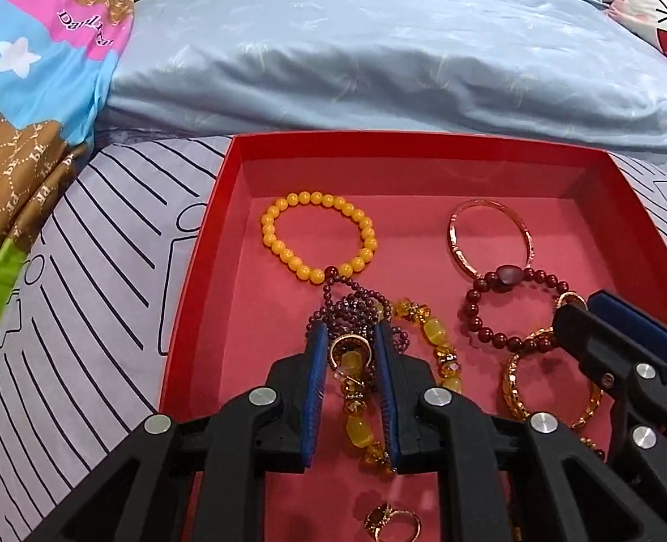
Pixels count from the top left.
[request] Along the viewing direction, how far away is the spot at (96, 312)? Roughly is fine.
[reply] Approximately 17 cm.
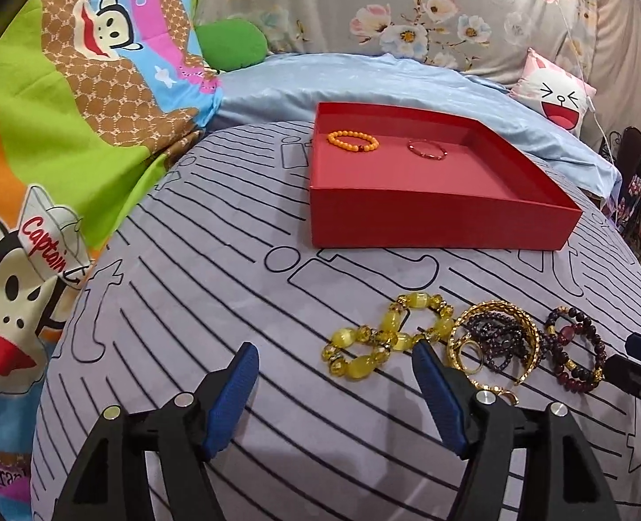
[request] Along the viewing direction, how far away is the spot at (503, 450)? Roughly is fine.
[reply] Approximately 4 cm.
